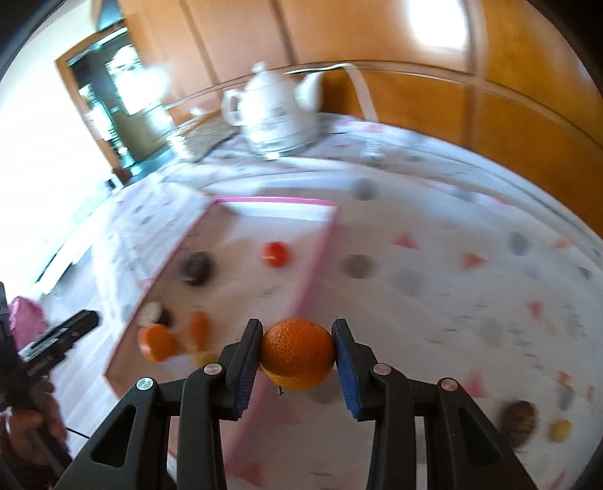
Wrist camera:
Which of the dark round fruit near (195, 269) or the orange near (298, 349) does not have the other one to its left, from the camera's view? The dark round fruit
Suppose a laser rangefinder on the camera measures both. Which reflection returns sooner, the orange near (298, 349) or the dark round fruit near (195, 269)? The orange
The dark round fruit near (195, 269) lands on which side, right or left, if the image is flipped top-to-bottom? Left
